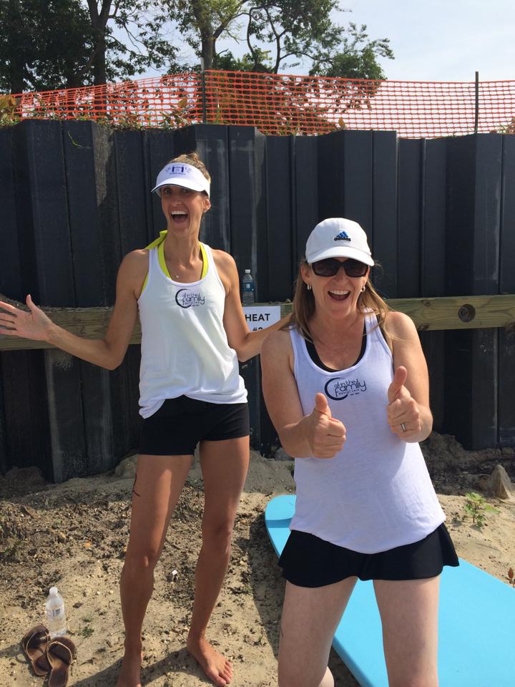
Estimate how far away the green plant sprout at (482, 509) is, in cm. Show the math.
Endpoints: (465, 497), (486, 518)
True size ≈ 21.3 cm
Size in pixels = √((486 - 465)² + (518 - 497)²) = 30 px
Focal length ≈ 560 px
Depth = focal length · true size / size in pixels = 560 · 21.3 / 30 = 397.6 cm
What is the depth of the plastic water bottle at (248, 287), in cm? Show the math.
Endpoints: (247, 269), (248, 306)
True size ≈ 30.1 cm
Size in pixels = √((248 - 247)² + (306 - 269)²) = 37 px
Depth = focal length · true size / size in pixels = 560 · 30.1 / 37 = 455.6 cm
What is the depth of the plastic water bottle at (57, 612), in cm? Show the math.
Endpoints: (52, 587), (58, 637)
True size ≈ 25.7 cm
Size in pixels = √((58 - 52)² + (637 - 587)²) = 50 px
Depth = focal length · true size / size in pixels = 560 · 25.7 / 50 = 287.8 cm
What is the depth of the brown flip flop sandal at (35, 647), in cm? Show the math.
Endpoints: (39, 625), (39, 677)
True size ≈ 25.3 cm
Size in pixels = 677 - 625 = 52 px
Depth = focal length · true size / size in pixels = 560 · 25.3 / 52 = 272.5 cm
